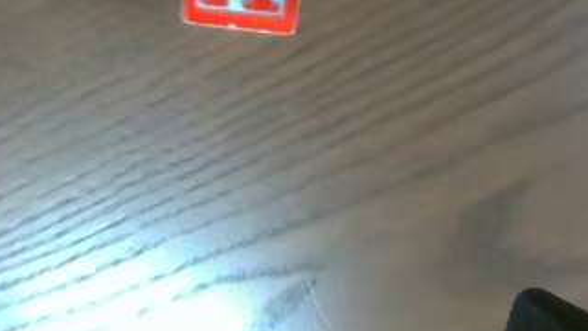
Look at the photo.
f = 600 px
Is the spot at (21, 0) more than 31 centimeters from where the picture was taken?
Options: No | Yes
No
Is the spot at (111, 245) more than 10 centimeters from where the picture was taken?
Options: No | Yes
Yes
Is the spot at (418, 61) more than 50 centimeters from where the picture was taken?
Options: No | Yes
No
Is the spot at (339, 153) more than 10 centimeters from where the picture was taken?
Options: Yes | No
Yes
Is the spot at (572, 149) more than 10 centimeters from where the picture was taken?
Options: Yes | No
Yes
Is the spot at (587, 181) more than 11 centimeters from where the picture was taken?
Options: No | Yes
Yes
